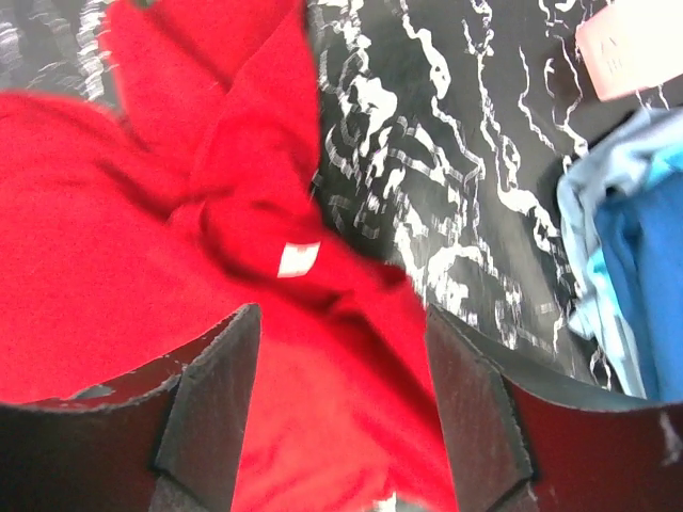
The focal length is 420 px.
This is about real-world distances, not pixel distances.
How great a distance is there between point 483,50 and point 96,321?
389mm

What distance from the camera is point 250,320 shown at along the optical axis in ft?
0.438

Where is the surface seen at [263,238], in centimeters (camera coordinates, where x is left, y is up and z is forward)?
(6.0, 1.6, 30.4)

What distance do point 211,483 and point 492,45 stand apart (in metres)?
0.346

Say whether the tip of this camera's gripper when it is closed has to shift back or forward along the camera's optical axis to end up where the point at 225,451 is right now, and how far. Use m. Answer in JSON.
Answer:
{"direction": "back", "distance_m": 0.043}

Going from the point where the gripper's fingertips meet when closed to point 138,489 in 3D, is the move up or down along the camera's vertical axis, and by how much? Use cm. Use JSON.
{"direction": "down", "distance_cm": 1.7}

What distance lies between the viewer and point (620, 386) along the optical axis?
36.4 centimetres

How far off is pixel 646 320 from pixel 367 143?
0.234 m

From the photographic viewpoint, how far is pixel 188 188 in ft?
1.091

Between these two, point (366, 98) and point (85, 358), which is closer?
point (366, 98)

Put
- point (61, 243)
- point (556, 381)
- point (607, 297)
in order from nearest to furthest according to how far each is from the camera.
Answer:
point (556, 381) < point (607, 297) < point (61, 243)

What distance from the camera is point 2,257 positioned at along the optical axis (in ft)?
1.147

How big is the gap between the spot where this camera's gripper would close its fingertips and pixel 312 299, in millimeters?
162

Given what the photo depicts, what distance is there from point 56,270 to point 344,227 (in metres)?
0.247

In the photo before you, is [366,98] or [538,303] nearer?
[366,98]

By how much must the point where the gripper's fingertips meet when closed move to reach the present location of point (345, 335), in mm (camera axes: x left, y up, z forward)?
(-1, -36, 160)

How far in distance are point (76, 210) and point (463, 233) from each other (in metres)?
0.320

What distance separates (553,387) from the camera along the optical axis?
0.075 meters

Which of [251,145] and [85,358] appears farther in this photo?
[85,358]

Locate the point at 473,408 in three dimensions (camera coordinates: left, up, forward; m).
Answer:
(-0.029, -0.033, 0.093)

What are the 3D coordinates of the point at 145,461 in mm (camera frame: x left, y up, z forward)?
(31, -31, 64)

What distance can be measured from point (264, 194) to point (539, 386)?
269 mm

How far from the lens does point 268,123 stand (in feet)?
1.059

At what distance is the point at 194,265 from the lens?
33.3cm

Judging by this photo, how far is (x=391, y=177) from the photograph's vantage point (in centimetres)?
33.8

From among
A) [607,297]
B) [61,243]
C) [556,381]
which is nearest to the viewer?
[556,381]

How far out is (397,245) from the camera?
34.6 cm
